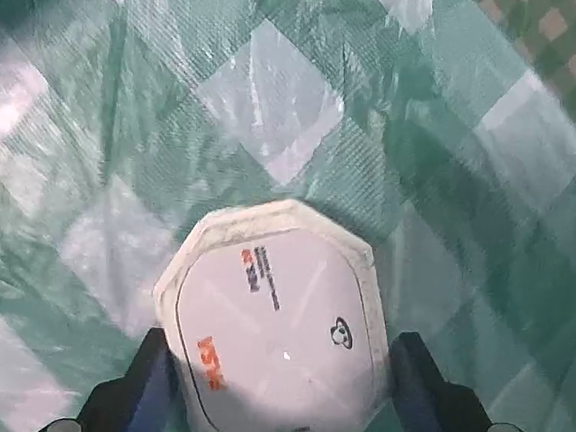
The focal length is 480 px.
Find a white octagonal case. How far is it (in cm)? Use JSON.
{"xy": [268, 303], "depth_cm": 11.1}
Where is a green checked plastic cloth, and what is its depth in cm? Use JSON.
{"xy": [191, 21], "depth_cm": 12.0}
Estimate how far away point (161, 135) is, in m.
0.123
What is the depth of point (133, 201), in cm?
12.4
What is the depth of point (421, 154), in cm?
12.7
